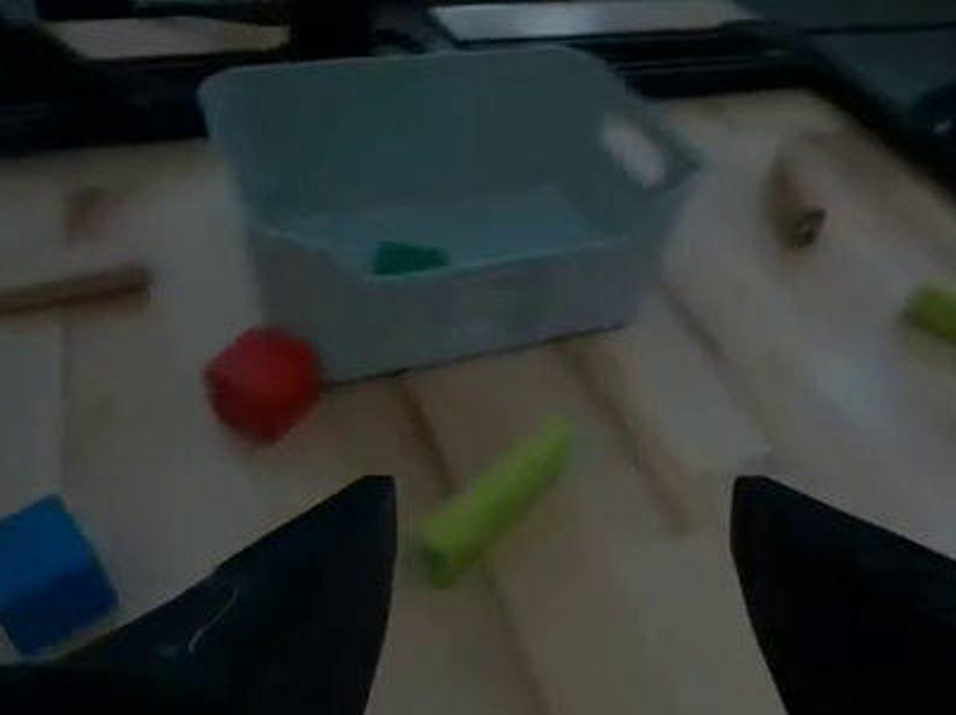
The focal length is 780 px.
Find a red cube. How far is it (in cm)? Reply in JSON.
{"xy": [265, 369], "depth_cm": 29.0}
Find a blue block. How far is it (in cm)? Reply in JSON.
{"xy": [32, 561], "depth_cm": 22.6}
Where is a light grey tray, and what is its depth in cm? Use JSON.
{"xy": [486, 155], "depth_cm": 42.2}
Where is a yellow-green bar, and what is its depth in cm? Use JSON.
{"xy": [481, 511], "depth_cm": 26.3}
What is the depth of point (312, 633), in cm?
7.3
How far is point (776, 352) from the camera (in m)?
0.370
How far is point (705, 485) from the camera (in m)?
0.307
